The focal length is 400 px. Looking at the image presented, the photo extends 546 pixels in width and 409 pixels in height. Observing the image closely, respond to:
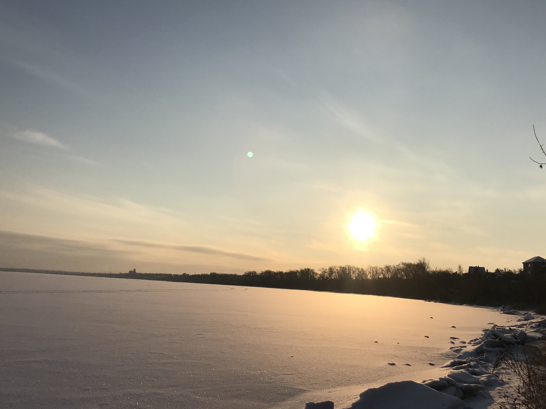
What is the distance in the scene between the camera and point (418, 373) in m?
8.85

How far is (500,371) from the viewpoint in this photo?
29.3ft

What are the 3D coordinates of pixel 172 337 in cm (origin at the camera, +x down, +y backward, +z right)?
(392, -1195, -292)

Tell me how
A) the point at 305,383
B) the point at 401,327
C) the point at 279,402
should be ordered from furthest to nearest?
1. the point at 401,327
2. the point at 305,383
3. the point at 279,402

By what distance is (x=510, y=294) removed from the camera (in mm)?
45596

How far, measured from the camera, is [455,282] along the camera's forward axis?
62149 mm

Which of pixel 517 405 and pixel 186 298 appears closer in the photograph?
pixel 517 405

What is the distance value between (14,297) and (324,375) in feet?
67.3

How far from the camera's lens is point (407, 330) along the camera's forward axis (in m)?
17.5

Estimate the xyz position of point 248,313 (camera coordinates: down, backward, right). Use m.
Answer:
(5.81, -21.37, -1.25)

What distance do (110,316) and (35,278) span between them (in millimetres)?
47582

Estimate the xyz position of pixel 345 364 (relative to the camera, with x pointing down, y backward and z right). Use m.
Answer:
(3.97, -9.82, 1.80)

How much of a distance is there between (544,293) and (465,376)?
29.3 m

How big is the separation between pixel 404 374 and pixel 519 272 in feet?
221

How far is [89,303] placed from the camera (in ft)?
69.5

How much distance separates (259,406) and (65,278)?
66.7 metres

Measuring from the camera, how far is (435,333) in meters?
16.9

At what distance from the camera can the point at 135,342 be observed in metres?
11.0

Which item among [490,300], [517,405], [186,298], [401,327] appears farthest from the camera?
[490,300]

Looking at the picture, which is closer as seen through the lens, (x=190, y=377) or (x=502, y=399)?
(x=502, y=399)

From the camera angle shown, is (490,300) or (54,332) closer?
(54,332)

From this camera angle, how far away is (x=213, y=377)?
25.7 ft

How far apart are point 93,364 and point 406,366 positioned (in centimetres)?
721
